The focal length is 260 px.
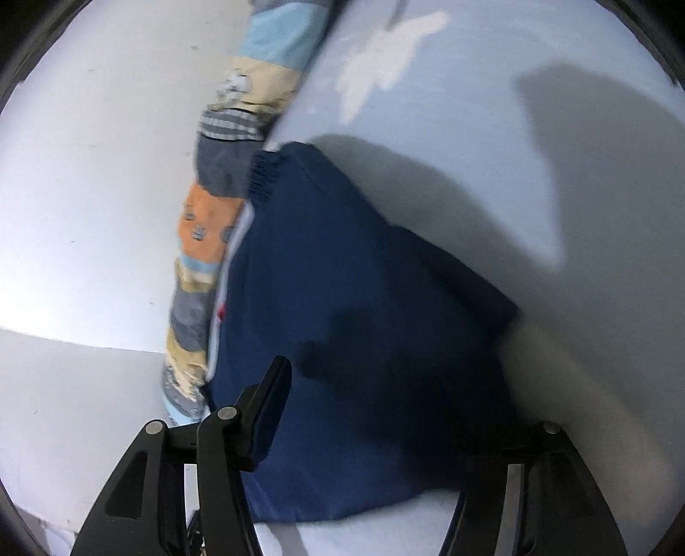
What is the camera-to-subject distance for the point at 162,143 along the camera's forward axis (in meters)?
0.707

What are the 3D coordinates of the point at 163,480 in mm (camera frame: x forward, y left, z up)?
(45, 51, -52)

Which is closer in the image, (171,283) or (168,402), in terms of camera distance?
(168,402)

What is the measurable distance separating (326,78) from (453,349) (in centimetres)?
33.8

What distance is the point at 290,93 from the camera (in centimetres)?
36.2

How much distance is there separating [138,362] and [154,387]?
209 mm

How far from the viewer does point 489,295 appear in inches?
3.43

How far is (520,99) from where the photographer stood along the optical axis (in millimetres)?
73

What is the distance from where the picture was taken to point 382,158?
0.149 metres

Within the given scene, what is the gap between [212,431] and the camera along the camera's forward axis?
0.064m

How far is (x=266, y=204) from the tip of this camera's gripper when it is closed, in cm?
18.5

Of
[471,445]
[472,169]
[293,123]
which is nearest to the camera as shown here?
[471,445]

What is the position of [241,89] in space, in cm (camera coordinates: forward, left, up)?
(34.1, 19.3, 37.4)

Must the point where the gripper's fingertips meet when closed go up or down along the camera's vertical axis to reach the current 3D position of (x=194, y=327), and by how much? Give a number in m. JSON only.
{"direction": "down", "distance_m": 0.061}

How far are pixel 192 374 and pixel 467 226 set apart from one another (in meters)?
0.936

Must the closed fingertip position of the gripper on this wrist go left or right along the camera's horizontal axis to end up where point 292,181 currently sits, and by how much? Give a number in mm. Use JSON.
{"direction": "left", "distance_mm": 47}

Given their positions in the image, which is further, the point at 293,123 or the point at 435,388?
the point at 293,123

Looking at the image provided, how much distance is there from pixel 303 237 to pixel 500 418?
15.0 cm

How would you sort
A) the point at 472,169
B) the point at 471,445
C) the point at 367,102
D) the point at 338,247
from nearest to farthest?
the point at 471,445, the point at 472,169, the point at 338,247, the point at 367,102

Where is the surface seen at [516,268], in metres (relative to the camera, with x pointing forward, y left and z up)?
(0.081, -0.061, 0.009)

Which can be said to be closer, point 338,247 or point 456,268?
point 456,268

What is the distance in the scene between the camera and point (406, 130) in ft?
0.434

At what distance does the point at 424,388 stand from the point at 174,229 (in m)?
1.202

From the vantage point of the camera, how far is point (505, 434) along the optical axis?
6.4 cm

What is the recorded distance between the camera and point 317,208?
161 mm

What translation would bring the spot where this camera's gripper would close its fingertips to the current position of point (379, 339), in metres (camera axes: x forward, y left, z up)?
(-0.025, -0.012, 0.018)

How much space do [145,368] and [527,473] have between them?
1623mm
